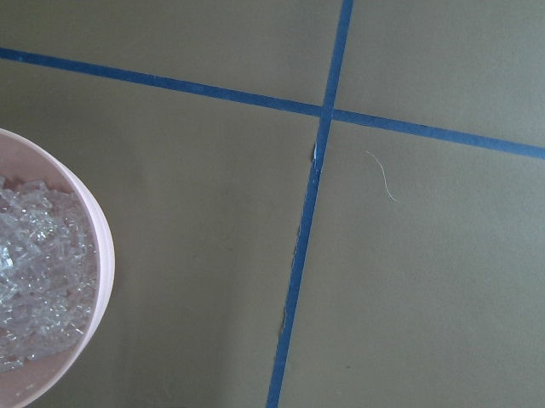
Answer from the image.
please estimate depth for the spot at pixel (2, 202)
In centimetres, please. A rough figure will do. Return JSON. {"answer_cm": 32}
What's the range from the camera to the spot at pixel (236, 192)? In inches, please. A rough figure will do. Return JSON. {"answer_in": 14}
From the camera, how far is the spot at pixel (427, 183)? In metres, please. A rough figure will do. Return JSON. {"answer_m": 0.36}
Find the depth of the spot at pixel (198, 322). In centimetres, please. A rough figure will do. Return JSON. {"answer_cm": 35}
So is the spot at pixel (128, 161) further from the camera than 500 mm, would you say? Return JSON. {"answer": false}
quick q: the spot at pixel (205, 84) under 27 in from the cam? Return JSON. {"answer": true}
